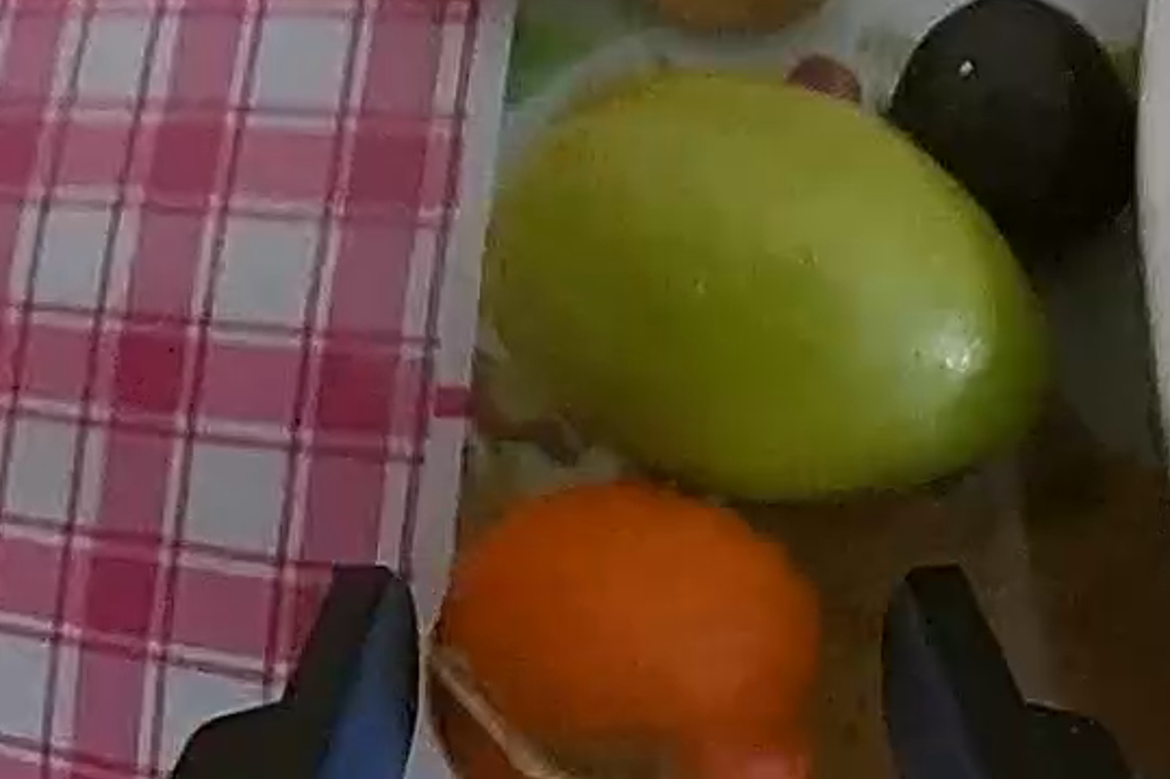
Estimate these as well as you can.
With y pointing up, when moving the mouse from the dark fruit at (1012, 98) to the green fruit at (734, 274), is the vertical offset positive or negative?
negative
If I nudge the dark fruit at (1012, 98) away from the green fruit at (734, 274), which way does it travel in the photo, left or right?
right
